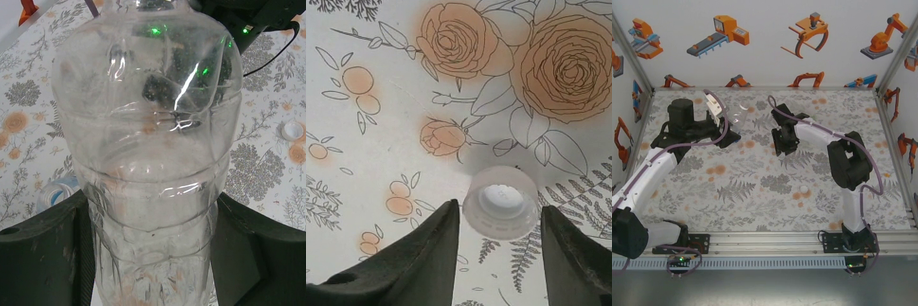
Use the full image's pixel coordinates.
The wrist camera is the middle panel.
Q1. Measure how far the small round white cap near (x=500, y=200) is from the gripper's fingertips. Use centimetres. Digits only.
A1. 0.5

